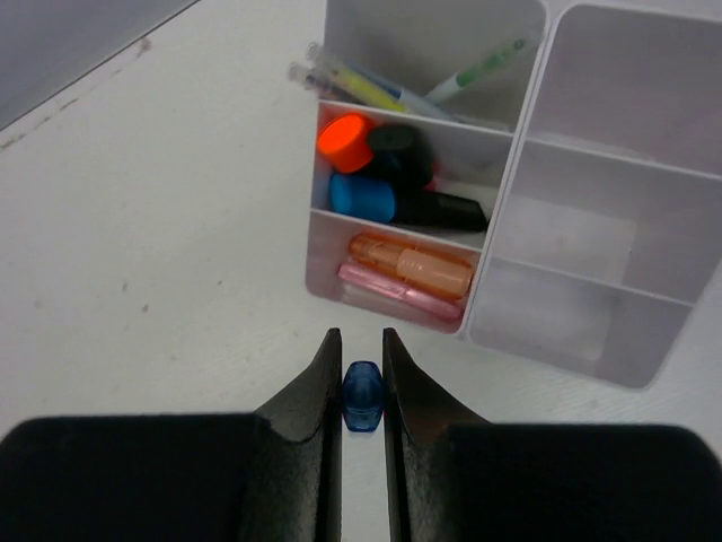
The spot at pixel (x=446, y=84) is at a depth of 9 inches.
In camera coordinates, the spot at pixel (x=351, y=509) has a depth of 13 inches.
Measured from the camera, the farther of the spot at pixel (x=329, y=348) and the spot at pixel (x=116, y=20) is the spot at pixel (x=116, y=20).
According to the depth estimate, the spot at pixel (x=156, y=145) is 14 inches from the camera.
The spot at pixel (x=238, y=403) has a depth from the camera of 13 inches.
